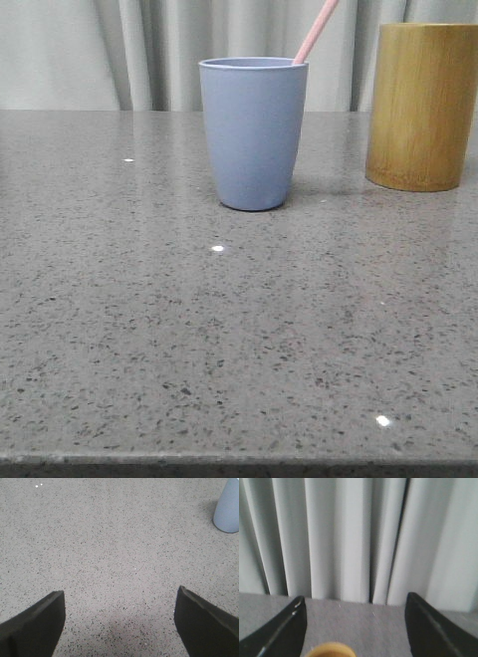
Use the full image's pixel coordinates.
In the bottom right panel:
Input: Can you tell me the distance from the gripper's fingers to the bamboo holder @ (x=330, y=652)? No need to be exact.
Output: Around 28 cm, I'd say.
